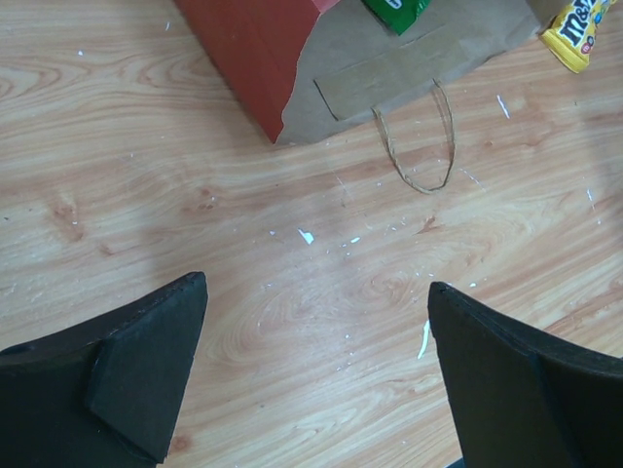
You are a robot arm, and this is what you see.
Q1. Is the pixel column number of the green packet at (405, 17) lower than that of the image's centre column?
A1. no

Q2. Would a person facing the camera need to reach to their left to get the green packet at (405, 17)?
A2. yes

